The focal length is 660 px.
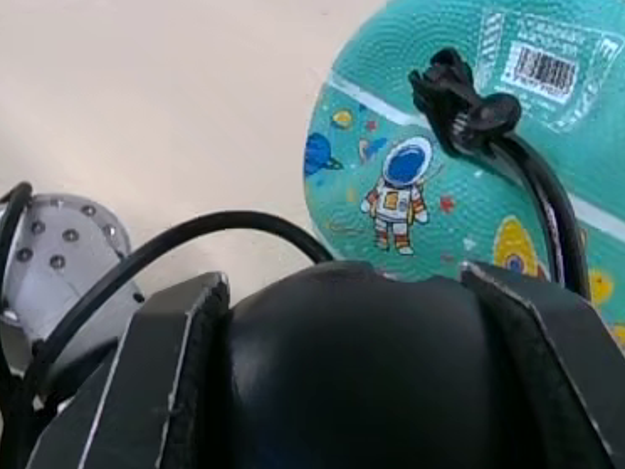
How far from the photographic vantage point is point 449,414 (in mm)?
70

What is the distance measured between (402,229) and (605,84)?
0.08 metres

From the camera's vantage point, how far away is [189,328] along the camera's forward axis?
0.245 ft

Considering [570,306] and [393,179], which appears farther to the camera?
[393,179]

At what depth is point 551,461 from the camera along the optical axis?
0.07 meters

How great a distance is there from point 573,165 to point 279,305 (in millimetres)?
168

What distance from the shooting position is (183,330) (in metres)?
0.07

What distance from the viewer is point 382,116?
0.27 metres

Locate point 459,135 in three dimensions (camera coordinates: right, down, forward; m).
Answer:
(0.048, -0.032, 0.221)

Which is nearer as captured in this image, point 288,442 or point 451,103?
point 288,442

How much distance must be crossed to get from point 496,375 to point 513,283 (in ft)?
0.05

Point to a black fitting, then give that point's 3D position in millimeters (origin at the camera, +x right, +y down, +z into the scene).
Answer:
[466,115], at (49, -38, 216)

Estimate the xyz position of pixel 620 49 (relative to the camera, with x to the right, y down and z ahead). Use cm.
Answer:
(9.8, -5.9, 21.6)

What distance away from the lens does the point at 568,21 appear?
224 mm

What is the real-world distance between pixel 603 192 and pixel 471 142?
0.04 metres

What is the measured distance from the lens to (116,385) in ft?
0.22

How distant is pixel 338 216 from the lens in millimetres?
269

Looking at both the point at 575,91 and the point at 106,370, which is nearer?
the point at 106,370

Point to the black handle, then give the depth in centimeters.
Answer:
(351, 441), 6.7 centimeters
